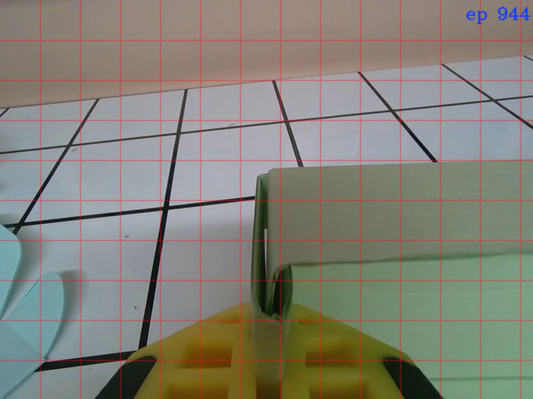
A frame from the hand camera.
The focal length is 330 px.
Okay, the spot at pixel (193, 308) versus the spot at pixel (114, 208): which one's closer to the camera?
the spot at pixel (193, 308)
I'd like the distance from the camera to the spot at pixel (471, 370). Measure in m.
0.121 m
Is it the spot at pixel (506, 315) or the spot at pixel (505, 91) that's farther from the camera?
the spot at pixel (505, 91)
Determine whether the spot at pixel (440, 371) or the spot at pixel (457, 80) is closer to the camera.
the spot at pixel (440, 371)
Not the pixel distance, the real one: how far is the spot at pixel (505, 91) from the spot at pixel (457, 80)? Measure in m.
0.046 m
